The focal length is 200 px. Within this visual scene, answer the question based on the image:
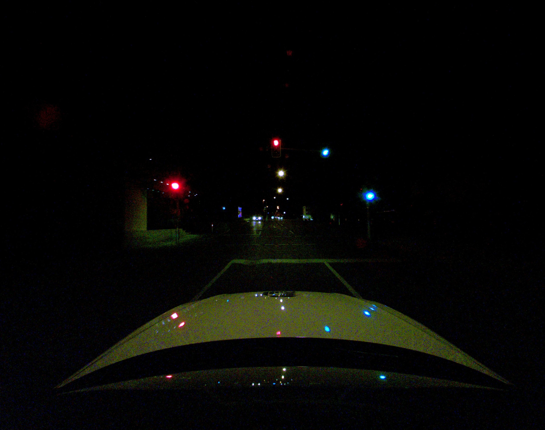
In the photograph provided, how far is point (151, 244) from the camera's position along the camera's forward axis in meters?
10.1

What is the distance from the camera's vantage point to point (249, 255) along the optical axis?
755cm

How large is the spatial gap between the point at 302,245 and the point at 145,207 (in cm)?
816

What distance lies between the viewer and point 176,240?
10.6 meters

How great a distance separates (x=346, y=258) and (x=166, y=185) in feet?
32.6

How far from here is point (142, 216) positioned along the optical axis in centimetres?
1015

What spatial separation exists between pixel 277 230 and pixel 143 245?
12.0m

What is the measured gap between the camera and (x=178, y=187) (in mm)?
10879

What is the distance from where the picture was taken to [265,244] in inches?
416

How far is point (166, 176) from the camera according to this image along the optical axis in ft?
40.6

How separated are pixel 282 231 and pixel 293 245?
910 centimetres

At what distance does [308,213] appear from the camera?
34.7 m

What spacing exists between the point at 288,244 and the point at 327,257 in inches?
134

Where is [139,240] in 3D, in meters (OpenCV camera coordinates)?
(-6.66, 1.28, 9.93)

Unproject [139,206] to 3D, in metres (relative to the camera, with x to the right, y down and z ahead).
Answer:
(-6.67, -0.34, 9.97)

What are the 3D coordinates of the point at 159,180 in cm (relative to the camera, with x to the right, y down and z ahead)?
(-576, -161, 1002)

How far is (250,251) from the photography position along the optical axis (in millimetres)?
8578
